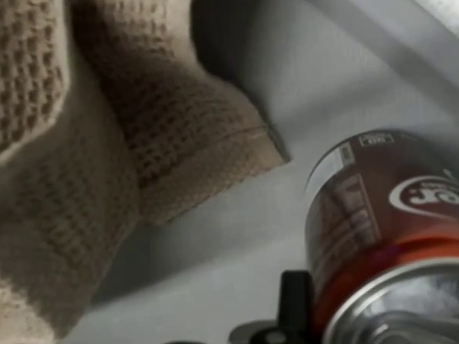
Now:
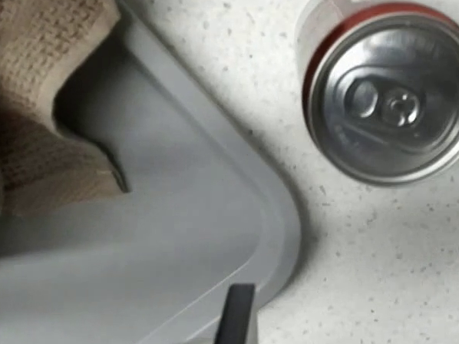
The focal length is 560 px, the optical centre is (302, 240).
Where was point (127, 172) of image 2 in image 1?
[284, 133]
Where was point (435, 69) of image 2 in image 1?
out of view
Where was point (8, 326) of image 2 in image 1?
out of view
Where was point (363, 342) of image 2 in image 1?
out of view
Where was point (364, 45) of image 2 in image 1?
out of view
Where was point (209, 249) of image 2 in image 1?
hidden
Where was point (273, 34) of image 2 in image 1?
out of view
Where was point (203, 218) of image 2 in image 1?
hidden
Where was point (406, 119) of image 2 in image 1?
out of view
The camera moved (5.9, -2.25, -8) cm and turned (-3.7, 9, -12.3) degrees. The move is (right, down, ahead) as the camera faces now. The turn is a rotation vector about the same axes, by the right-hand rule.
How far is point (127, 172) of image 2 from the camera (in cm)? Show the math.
Same point in image 1: (284, 133)
Lens distortion: small
Without the rotation = (284, 133) rotated by (3.7, -9, 12.3) degrees = (223, 82)
Parallax in x = 223 - 127 = 96 px
Pixels from centre = 223 - 302 = -79 px
Depth = (focal length * move right - pixels from centre * move ahead) / parallax = (560 * 5.9 - (-79) * (-8)) / 96 = (3304 - 632) / 96 = 2672 / 96 = 27.8 cm
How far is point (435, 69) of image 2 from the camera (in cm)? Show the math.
Same point in image 1: out of view, so can't triangulate
Depth: about 16.4 cm
